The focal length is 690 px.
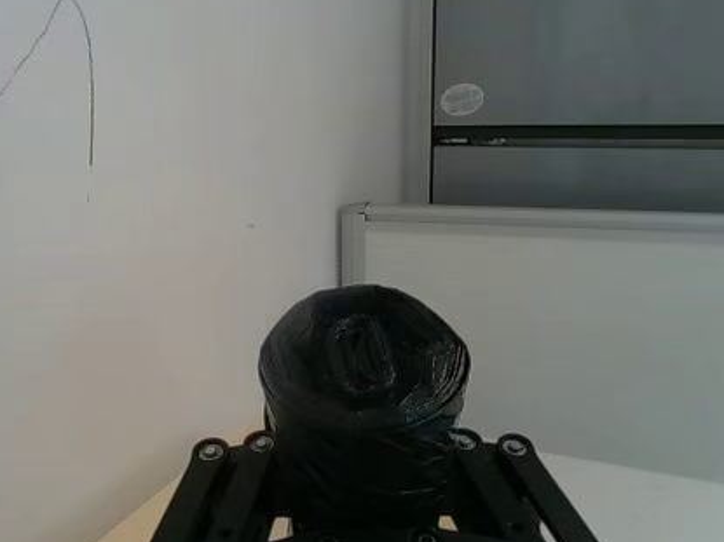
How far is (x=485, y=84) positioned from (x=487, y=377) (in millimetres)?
444

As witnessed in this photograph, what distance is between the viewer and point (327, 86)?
31.95 inches

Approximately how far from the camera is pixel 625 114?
97.2cm

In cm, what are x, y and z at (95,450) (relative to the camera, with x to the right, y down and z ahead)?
(-19.6, 13.2, 49.2)

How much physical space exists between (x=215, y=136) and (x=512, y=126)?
0.545 meters

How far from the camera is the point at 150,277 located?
54.4 cm

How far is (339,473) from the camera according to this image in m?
0.116

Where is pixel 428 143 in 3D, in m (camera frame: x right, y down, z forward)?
(0.099, -0.190, 1.053)

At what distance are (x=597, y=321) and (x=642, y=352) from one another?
0.060m

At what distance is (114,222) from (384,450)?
435mm

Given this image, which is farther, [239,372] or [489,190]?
[489,190]

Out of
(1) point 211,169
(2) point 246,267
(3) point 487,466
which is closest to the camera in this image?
(3) point 487,466

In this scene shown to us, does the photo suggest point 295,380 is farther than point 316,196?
No

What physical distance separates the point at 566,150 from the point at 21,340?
79.9 centimetres

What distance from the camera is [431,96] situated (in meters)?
1.053

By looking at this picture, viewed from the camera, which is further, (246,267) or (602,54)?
(602,54)

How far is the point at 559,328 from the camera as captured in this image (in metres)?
0.797

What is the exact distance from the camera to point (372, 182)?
3.177 feet

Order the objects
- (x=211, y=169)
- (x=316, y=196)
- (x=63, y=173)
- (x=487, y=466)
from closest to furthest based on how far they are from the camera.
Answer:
1. (x=487, y=466)
2. (x=63, y=173)
3. (x=211, y=169)
4. (x=316, y=196)

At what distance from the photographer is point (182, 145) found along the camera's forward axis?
57.2 centimetres

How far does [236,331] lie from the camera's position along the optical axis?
0.664 metres

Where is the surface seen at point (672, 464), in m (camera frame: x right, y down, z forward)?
(0.358, 0.223, 0.781)

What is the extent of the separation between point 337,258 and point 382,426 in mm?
763
